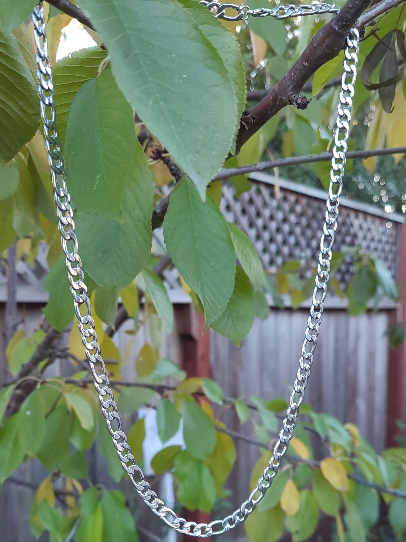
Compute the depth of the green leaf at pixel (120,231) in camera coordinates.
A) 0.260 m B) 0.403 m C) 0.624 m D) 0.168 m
A
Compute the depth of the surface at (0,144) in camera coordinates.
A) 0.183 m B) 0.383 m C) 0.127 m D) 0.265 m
D
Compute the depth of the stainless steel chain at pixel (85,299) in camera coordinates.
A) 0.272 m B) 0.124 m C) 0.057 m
A
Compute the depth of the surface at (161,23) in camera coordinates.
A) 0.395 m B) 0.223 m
B
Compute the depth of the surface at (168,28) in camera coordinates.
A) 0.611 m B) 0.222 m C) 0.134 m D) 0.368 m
B
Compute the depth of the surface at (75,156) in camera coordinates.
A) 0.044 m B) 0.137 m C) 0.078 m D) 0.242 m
D
